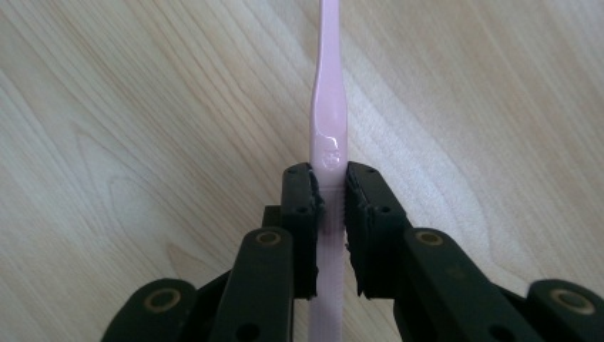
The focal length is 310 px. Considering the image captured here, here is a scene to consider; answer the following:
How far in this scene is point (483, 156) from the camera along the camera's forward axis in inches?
5.92

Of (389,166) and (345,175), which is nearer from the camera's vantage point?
(345,175)

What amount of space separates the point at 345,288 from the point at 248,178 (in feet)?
0.24

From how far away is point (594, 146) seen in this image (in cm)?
15.0

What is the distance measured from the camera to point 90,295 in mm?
154

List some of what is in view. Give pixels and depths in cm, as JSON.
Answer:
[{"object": "pink handle", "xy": [328, 143], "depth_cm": 9.7}]

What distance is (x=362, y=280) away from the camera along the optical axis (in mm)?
80

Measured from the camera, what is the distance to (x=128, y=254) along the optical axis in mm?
153

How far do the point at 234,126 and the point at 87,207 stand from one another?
0.273 ft

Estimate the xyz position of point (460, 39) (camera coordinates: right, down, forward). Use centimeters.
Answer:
(7.7, -6.3, 14.8)

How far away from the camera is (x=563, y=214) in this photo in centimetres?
15.1

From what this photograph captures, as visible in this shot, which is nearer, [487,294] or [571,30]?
[487,294]

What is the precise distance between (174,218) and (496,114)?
6.50 inches

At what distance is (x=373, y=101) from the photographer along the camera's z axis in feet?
0.49

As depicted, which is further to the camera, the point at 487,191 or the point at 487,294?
the point at 487,191

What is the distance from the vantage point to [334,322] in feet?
0.37

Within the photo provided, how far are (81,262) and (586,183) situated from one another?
9.92 inches

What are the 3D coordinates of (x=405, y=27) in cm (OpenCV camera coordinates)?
(5.0, -6.9, 14.8)
